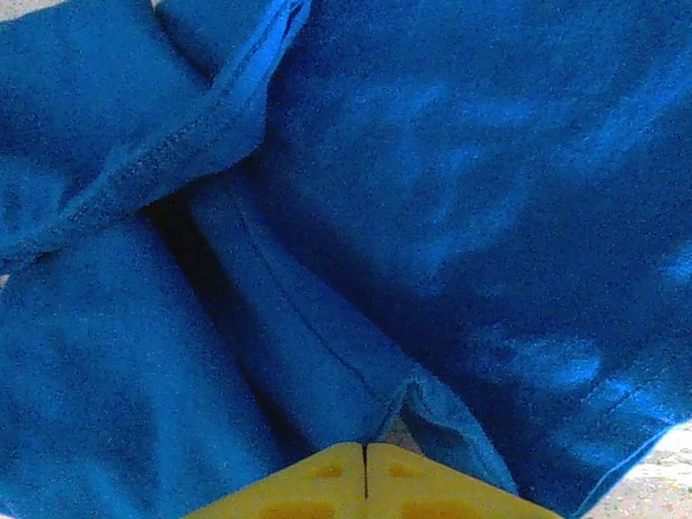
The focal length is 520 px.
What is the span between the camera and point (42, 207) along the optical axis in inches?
5.85

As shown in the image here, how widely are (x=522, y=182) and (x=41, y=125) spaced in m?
0.140

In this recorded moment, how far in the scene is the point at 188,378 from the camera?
133 mm

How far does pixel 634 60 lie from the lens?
0.356ft

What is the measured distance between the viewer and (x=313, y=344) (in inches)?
5.08

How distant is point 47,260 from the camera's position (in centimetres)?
15.1

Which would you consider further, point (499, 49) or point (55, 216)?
point (55, 216)

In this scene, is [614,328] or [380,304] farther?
[380,304]

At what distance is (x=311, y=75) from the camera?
0.475 feet

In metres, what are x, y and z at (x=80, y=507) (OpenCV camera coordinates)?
(-0.077, 0.072, 0.147)

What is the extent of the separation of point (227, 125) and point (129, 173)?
0.028m

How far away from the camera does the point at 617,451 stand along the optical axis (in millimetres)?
123

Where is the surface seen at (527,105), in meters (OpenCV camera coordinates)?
(0.043, -0.036, 0.121)

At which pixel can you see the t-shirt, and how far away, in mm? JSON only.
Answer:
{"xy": [463, 157], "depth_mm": 130}

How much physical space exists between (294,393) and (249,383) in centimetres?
1.7

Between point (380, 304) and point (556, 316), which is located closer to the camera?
point (556, 316)

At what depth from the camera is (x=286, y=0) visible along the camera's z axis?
4.87 inches

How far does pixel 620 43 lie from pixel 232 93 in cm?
8.8
